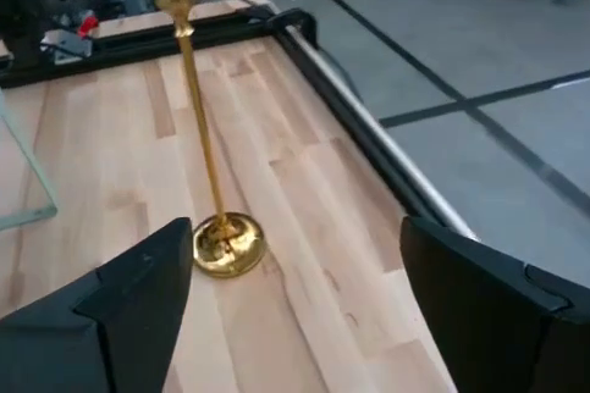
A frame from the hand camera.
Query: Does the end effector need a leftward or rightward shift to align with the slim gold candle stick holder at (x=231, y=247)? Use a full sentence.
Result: Relative to the gripper, the slim gold candle stick holder at (x=231, y=247) is on the left.
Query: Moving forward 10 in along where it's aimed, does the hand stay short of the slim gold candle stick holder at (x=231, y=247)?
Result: no
